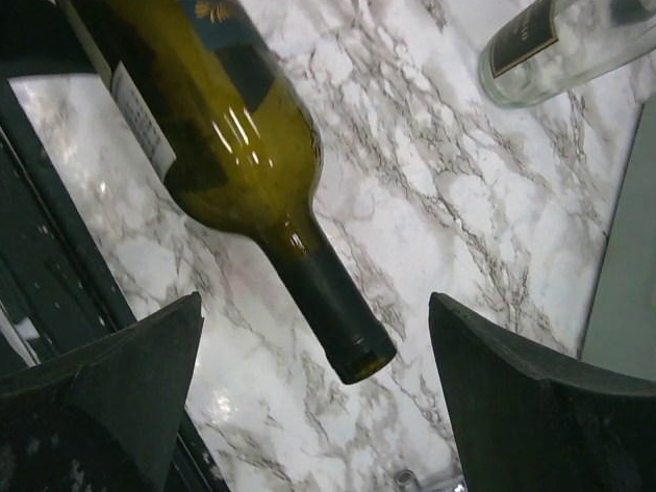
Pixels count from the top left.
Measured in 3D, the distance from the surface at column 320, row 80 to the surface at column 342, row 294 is 270 millimetres.
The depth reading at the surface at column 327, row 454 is 386 millimetres.
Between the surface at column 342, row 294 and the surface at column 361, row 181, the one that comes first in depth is the surface at column 342, row 294.
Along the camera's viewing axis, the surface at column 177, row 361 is 123 millimetres out.
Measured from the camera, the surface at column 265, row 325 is 372 millimetres away.
